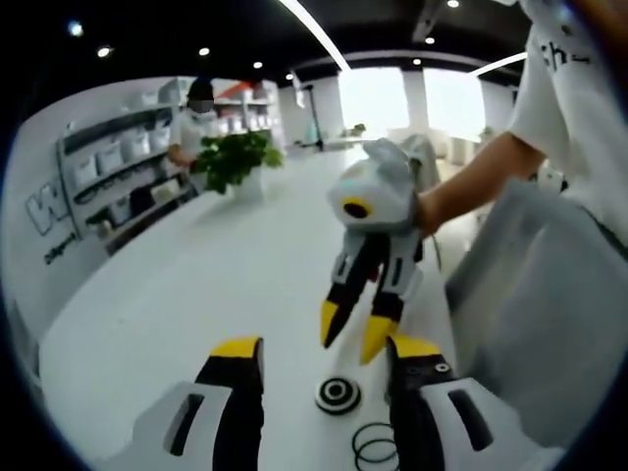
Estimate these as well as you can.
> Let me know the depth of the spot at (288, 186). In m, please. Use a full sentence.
The spot at (288, 186) sits 0.873m from the camera.
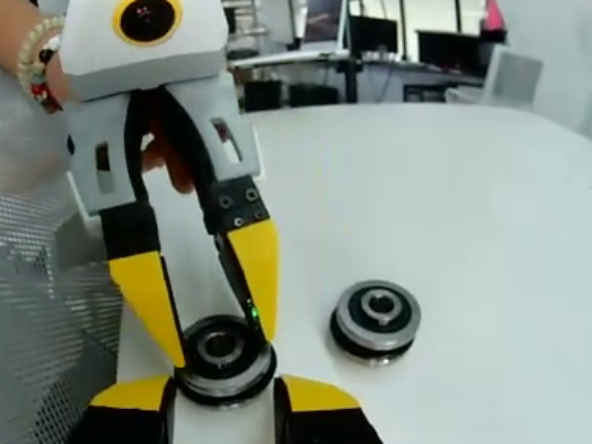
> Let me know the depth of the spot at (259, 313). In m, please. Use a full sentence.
The spot at (259, 313) sits 0.125m from the camera.
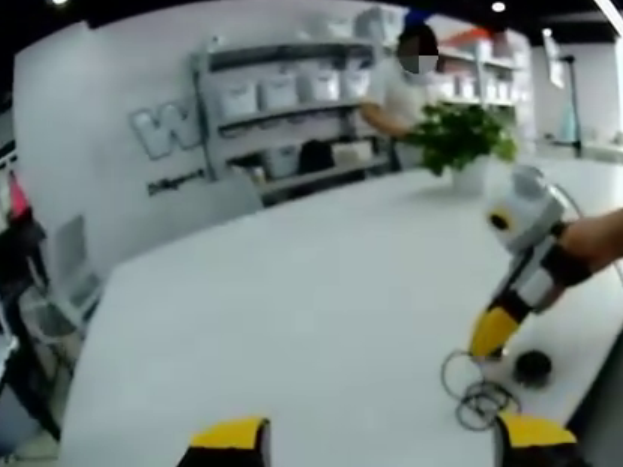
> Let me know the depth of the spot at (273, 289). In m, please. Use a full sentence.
The spot at (273, 289) sits 0.569m from the camera.
